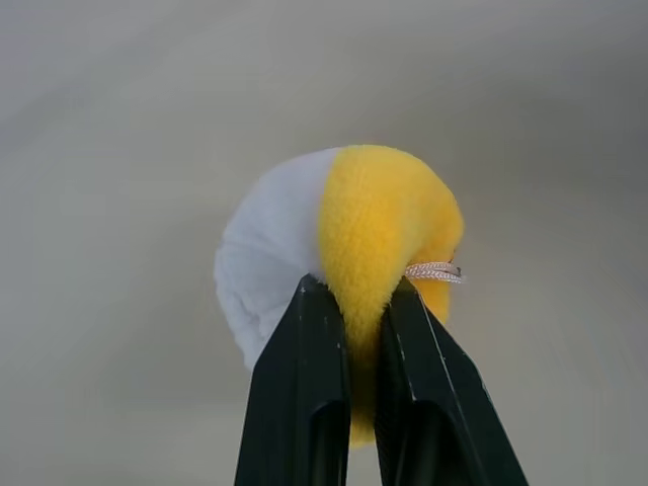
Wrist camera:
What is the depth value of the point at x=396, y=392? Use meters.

Estimated at 0.062 m.

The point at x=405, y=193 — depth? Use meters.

It's 0.083 m away.

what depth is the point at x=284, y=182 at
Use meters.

0.098 m or so.

